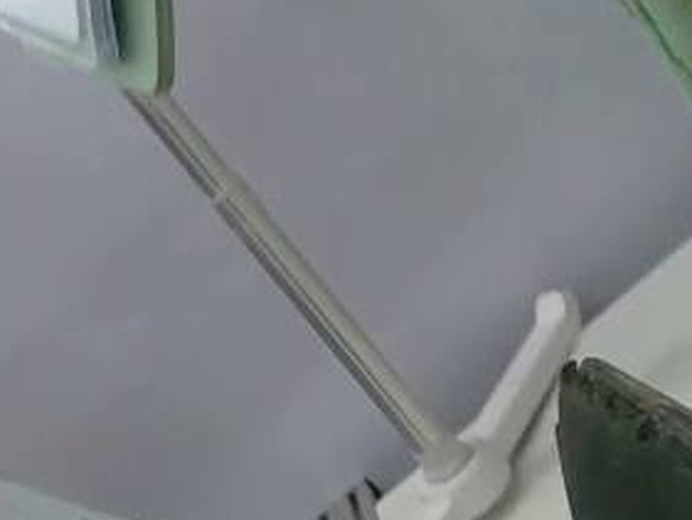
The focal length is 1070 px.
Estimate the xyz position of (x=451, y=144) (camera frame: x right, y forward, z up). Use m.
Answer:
(0.076, 0.797, 0.086)

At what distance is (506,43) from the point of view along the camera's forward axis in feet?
2.569

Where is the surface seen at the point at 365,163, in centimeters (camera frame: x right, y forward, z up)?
(1.3, 79.4, 7.1)

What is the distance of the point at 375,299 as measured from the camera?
0.822 m

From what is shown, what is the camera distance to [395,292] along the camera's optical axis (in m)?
0.822

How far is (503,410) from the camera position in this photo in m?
0.731

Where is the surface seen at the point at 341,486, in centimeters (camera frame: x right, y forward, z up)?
(-0.6, 86.0, -18.2)

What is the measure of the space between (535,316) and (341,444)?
7.18 inches

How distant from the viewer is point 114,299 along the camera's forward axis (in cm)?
79.9

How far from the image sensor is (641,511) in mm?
119

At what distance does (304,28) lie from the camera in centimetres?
76.3

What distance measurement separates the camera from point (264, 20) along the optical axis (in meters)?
0.759

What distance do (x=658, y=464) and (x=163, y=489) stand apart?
2.517 ft

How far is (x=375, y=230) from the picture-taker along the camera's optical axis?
0.807 m

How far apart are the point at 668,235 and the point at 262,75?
0.333 metres
